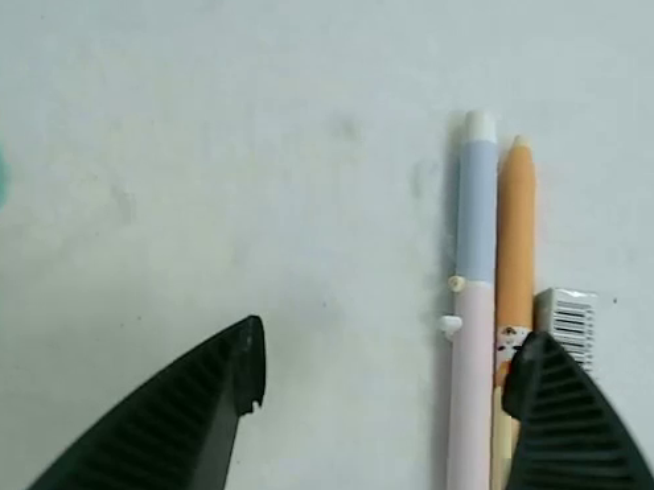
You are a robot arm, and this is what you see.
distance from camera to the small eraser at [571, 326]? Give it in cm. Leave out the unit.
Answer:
18.6
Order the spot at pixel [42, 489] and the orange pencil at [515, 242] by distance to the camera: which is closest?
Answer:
spot at pixel [42, 489]
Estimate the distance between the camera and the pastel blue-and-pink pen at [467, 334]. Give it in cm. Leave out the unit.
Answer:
18.9
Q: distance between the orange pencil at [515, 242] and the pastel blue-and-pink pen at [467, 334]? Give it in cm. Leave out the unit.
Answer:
3.7
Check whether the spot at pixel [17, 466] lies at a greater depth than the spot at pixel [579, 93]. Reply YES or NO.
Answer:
NO
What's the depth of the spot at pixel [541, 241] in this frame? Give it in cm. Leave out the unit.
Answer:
21.0
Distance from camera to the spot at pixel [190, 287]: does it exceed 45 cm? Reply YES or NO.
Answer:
NO
